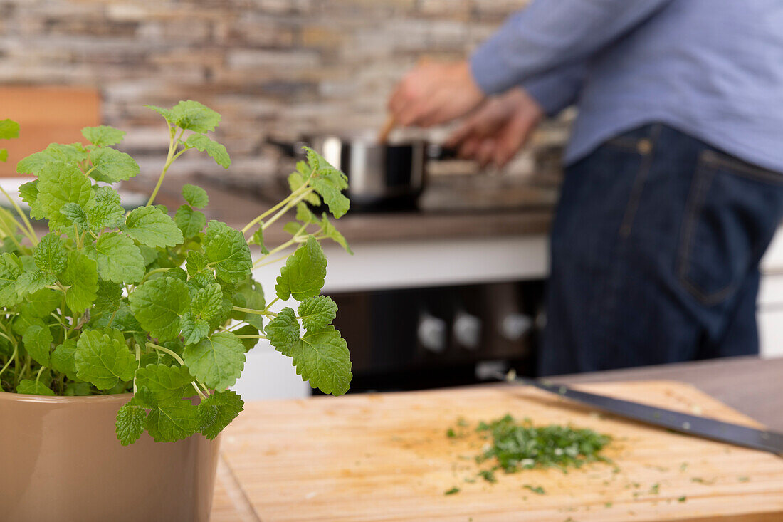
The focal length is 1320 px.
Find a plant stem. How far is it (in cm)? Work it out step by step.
Position in the image: (274, 208)
Opposite edges: (242, 231), (306, 185)
Size in pixels = √((306 − 242)² + (231 − 185)²) = 79 px
Actual size ≈ 5.9 cm
Depth = focal length × actual size / size in pixels = 1320 × 5.9 / 79 = 98.6 cm
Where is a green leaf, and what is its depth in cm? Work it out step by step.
Position in the image: (323, 360)
Opposite edges: (307, 332), (342, 394)
Size in pixels = √((342 − 307)² + (394 − 332)²) = 71 px
Actual size ≈ 4.9 cm
Depth = focal length × actual size / size in pixels = 1320 × 4.9 / 71 = 91.1 cm
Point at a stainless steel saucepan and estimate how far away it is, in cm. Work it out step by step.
Position in the image: (375, 166)
Opposite edges: (267, 142), (425, 178)
Size in pixels = √((425 − 267)² + (178 − 142)²) = 162 px
Actual size ≈ 22.3 cm
Depth = focal length × actual size / size in pixels = 1320 × 22.3 / 162 = 181.7 cm
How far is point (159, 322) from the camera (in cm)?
90.3
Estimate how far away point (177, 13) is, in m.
2.068
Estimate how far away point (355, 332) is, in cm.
177.3
